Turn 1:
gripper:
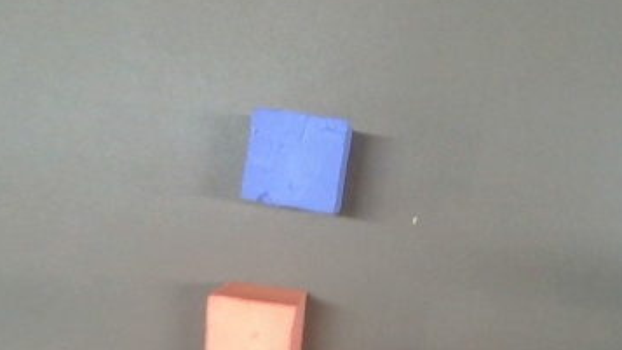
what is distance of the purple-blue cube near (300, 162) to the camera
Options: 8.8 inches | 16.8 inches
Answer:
16.8 inches
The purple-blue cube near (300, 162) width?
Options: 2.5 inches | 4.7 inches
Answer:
2.5 inches
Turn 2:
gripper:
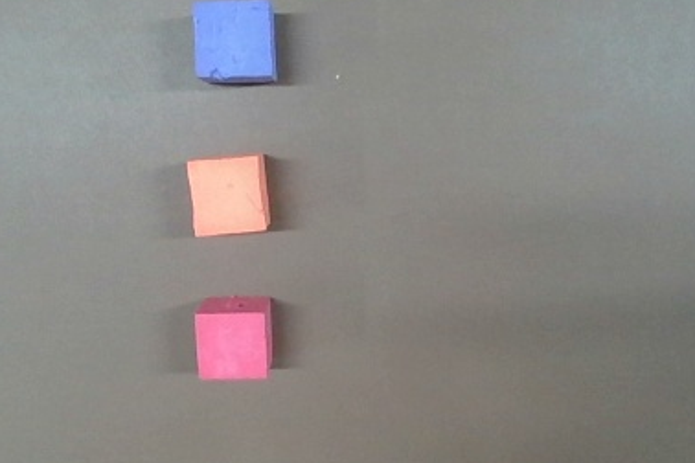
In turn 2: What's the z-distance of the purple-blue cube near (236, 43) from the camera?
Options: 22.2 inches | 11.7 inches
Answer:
22.2 inches
